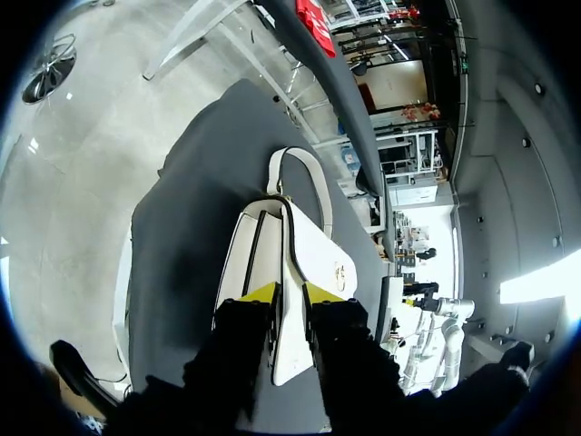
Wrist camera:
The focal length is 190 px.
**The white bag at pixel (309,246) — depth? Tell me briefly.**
0.14 meters, roughly.

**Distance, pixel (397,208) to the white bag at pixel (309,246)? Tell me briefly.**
About 5.49 meters.

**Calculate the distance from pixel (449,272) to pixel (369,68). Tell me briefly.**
That's roughly 5.87 meters.

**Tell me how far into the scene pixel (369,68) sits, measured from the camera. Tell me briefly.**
Somewhere near 3.51 meters.

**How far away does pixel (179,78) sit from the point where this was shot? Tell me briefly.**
0.75 meters, roughly.

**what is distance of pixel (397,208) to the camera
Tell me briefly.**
I'd say 4.76 meters.

